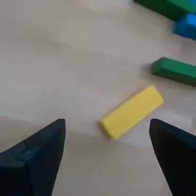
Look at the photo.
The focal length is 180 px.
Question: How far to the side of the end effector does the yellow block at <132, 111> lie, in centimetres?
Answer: Right by 3.2 cm.

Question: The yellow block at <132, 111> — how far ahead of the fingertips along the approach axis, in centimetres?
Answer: 8.0 cm.

